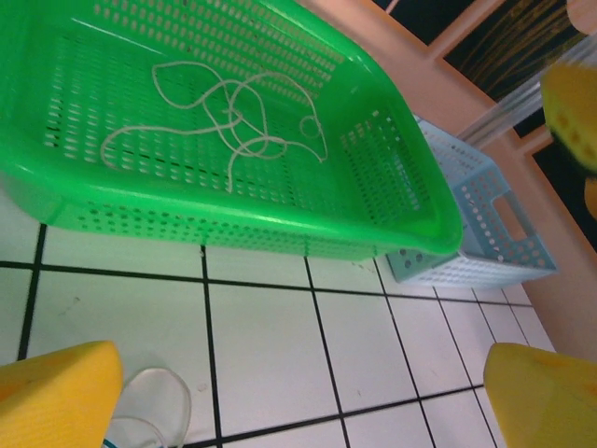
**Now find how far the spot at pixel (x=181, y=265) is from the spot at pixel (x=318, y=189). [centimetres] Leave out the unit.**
19

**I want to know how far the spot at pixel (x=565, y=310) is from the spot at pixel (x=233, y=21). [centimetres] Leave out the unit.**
69

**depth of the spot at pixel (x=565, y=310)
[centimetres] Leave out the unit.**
63

